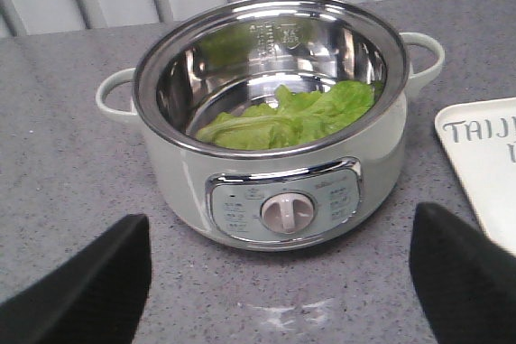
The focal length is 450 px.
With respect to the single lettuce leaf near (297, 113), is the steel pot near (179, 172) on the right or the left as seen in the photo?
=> left
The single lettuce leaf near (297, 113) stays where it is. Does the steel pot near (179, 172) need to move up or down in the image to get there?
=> up
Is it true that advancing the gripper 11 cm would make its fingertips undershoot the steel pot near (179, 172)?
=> Yes.
